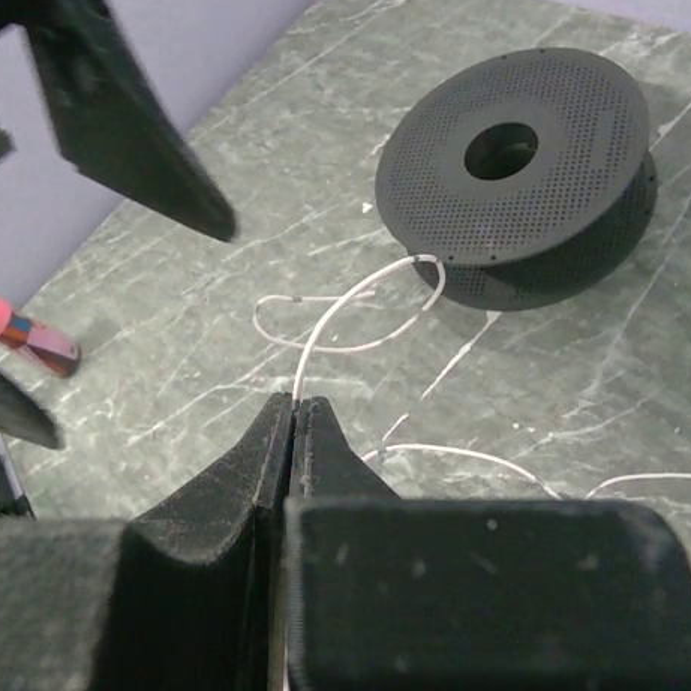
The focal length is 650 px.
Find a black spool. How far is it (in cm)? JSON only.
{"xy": [513, 167], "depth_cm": 50.2}
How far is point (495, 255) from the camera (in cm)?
43.5
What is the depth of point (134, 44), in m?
0.754
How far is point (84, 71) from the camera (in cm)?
19.8
